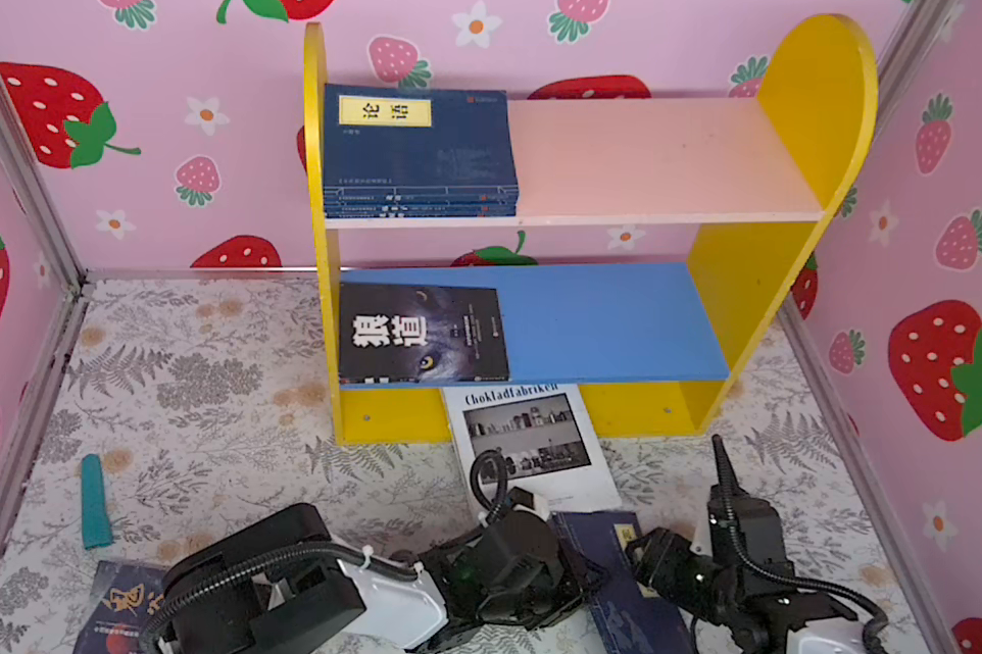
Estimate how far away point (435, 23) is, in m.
0.961
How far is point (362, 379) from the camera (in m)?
0.919
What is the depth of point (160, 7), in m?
0.945
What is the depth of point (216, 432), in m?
1.048
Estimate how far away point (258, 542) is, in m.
0.535
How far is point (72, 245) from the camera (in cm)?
123.0
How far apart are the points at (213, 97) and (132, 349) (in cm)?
39.6
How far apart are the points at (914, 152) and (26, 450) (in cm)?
127.6
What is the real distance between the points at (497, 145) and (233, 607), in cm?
48.9
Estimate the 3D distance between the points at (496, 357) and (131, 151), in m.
0.621
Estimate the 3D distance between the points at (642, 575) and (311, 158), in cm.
56.3
